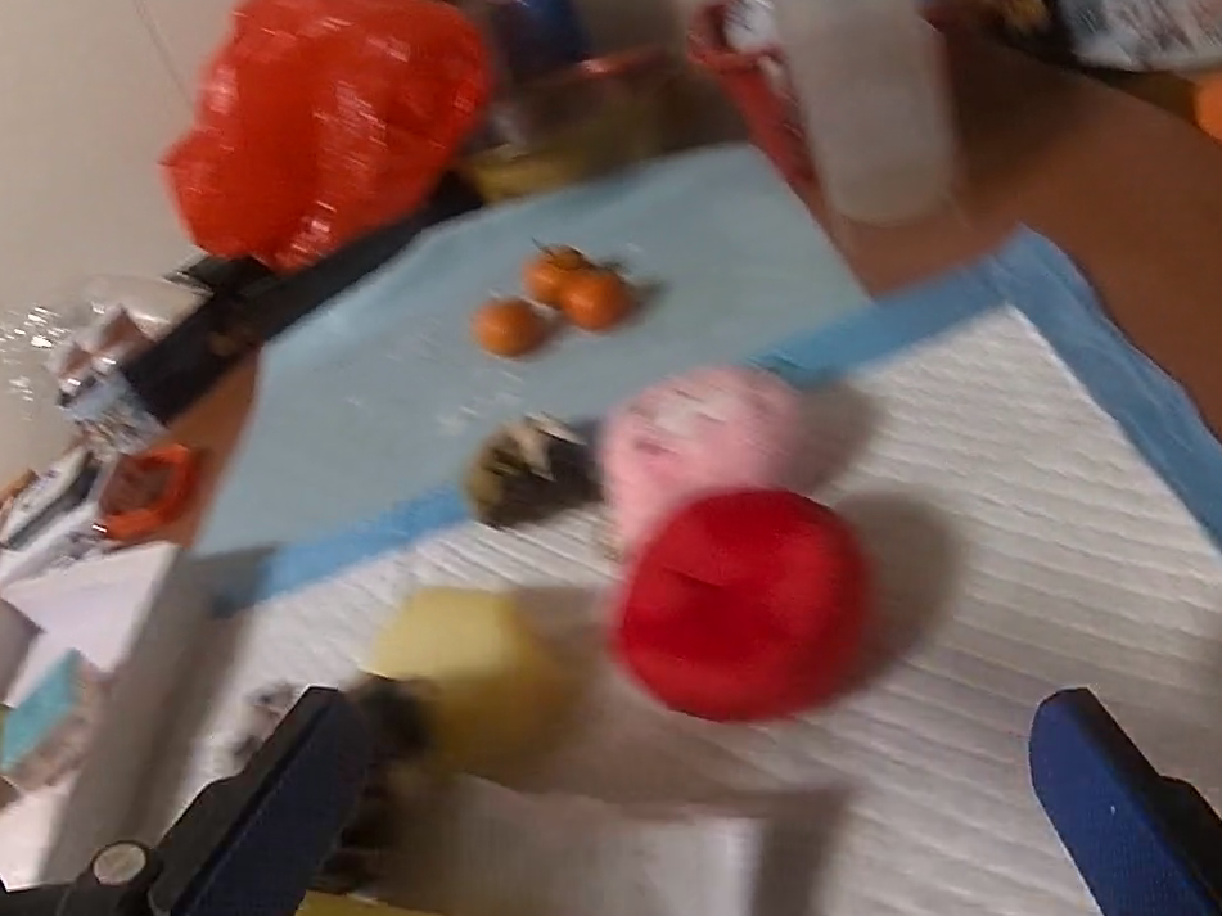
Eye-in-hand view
Q: How far would I have to move to get from the red plush ball at 745,605 to the pink plush at 724,425 in a straight line?
A: approx. 7.6 cm
Q: The red plush ball is how far from the camera?
A: approx. 19.7 cm
Q: In the real world, how wide is the red plush ball?
A: approx. 6.3 cm
Q: What depth would a depth sensor at the camera report for the pink plush at 724,425?
A: approx. 25.6 cm
